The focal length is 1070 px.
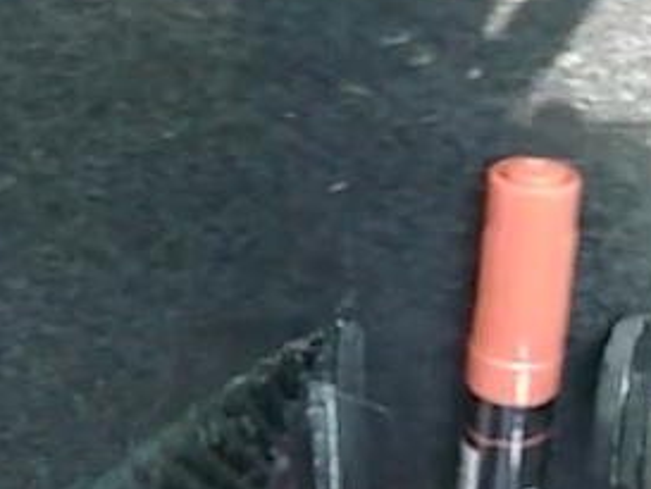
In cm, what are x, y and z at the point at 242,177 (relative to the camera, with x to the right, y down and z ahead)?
(-0.9, -0.7, 12.1)

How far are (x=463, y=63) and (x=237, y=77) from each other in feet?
0.08

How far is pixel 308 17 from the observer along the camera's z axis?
0.365 ft

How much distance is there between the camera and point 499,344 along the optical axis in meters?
0.12

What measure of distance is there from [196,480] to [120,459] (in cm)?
3.7

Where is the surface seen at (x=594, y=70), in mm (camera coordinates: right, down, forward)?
(28, -18, 109)

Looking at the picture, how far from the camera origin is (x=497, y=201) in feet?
0.37

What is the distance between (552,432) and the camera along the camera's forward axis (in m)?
0.12

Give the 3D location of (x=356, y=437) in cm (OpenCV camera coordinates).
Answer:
(0.4, 2.4, 13.5)

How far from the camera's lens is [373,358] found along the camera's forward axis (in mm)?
130

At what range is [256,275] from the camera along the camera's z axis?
12.6 cm

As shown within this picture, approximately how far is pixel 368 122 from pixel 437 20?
14 mm

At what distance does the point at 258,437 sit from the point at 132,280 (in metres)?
0.03

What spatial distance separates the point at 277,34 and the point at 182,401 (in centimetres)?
4.9

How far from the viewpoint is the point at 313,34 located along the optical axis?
0.11 metres

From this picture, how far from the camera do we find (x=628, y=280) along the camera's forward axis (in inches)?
4.72

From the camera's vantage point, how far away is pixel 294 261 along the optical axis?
4.90 inches
